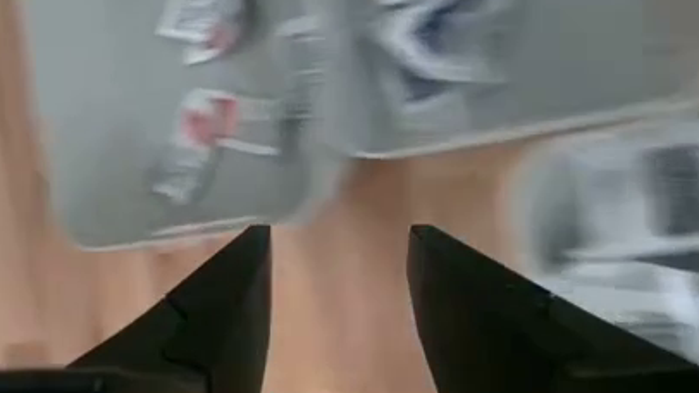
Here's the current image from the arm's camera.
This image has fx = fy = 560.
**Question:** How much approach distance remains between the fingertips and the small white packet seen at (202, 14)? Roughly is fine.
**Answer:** about 22 centimeters

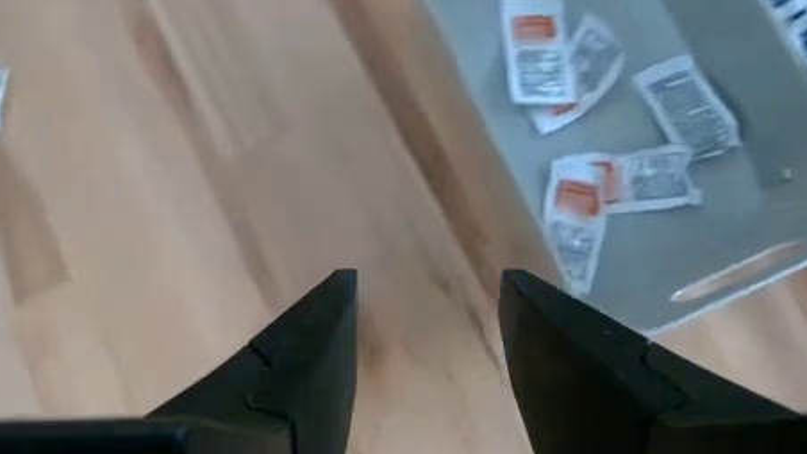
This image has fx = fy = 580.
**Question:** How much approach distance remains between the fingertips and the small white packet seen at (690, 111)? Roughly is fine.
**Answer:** about 19 centimeters

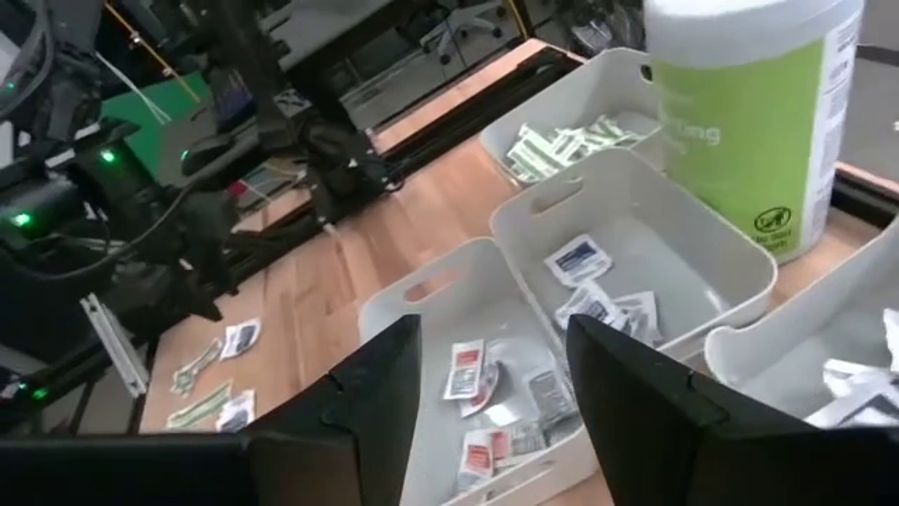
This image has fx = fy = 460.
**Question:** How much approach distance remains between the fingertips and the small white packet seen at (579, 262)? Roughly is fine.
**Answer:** about 30 centimeters

